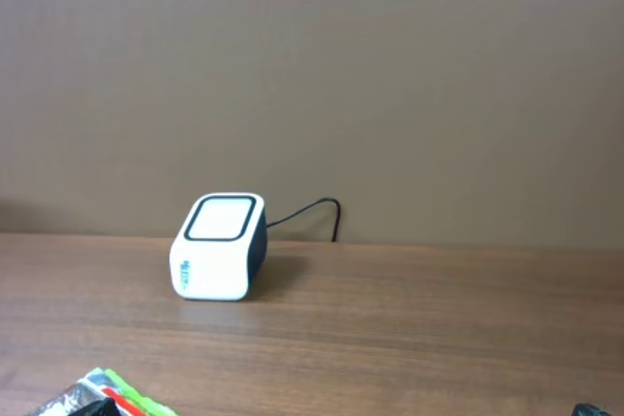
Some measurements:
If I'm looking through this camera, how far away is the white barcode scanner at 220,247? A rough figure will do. Around 497mm.
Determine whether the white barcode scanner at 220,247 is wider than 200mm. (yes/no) No
